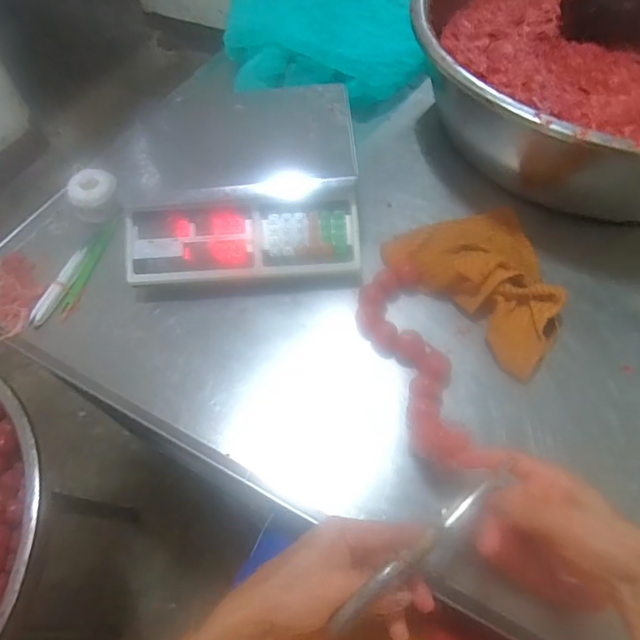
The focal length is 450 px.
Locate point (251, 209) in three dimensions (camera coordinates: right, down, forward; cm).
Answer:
(-9.5, -15.4, 62.0)

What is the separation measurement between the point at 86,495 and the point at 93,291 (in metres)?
0.781

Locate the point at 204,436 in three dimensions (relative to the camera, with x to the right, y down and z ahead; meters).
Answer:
(-0.134, 0.136, 0.516)

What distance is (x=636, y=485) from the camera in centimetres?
47.3

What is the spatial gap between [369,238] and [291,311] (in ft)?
0.573

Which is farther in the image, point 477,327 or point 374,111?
point 374,111

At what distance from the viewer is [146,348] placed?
23.28 inches

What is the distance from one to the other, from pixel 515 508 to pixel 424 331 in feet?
0.861

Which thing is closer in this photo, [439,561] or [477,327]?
[439,561]

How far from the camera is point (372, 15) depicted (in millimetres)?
931

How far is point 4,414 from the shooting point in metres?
0.710

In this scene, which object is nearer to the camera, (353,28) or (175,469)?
(353,28)

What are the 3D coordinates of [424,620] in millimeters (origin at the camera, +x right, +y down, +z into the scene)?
(112, 321, 476)

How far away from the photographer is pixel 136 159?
640 millimetres

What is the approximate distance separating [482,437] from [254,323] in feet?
1.045

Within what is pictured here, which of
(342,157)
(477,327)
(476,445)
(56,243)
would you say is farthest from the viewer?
(56,243)

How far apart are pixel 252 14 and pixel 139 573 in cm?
128.5

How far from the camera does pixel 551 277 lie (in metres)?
0.617

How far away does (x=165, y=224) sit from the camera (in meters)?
0.621

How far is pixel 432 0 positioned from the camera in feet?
2.427

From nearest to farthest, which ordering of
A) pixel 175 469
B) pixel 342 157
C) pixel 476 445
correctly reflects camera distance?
1. pixel 476 445
2. pixel 342 157
3. pixel 175 469

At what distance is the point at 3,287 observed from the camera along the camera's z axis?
64.5 centimetres

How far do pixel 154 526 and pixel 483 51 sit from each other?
1256 mm
